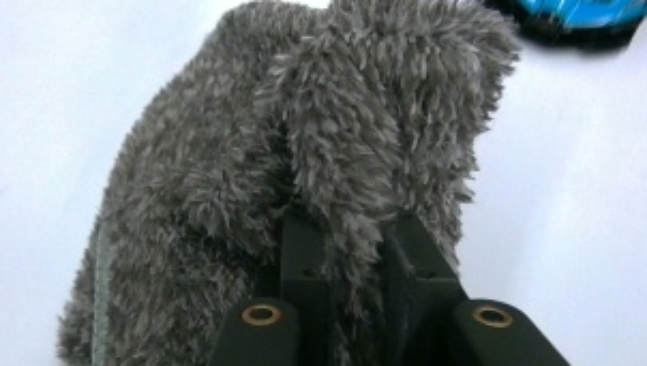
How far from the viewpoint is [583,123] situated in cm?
18.6

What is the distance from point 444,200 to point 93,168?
5.40 inches

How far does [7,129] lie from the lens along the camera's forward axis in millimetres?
181

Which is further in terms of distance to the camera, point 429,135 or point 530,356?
point 429,135

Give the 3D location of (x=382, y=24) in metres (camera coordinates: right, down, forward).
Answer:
(0.013, -0.034, 0.103)

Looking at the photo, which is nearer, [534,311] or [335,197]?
[335,197]

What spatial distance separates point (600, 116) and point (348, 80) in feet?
0.448

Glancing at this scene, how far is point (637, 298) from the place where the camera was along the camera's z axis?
6.46 inches

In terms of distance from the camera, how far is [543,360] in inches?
2.40

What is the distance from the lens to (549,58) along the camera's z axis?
19.6 centimetres

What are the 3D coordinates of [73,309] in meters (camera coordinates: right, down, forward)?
(-0.085, 0.043, 0.151)

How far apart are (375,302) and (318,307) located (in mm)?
18

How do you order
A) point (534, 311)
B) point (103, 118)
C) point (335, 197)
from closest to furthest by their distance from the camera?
point (335, 197) < point (534, 311) < point (103, 118)

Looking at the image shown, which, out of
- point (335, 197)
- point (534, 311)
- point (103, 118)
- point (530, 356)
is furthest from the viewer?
point (103, 118)

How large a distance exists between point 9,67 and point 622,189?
24.9 cm

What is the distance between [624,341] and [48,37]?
0.828 feet

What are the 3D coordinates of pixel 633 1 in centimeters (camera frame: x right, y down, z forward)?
(11.6, -6.8, 18.2)

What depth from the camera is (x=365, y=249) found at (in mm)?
92

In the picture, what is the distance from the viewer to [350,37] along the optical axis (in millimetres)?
103

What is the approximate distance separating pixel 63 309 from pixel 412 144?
13.7 cm

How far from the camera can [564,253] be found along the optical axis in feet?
0.555

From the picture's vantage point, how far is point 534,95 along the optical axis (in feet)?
0.623

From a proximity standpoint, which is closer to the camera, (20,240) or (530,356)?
(530,356)
